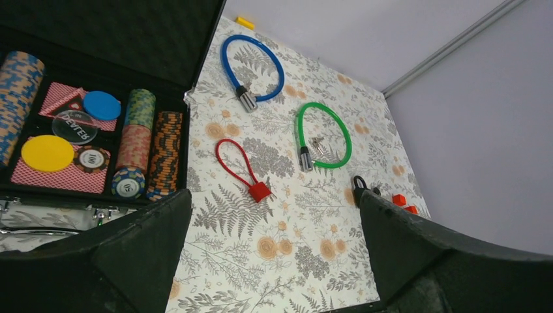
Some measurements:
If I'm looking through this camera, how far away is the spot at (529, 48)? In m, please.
Close to 0.772 metres.
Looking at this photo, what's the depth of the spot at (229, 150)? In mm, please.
Roughly 542 millimetres.
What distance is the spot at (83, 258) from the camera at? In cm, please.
6.6 centimetres or so.
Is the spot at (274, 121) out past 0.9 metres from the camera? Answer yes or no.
No.
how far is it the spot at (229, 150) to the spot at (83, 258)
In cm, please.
Roughly 47.9 centimetres in a straight line.
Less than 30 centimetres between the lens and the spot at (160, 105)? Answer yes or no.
No.
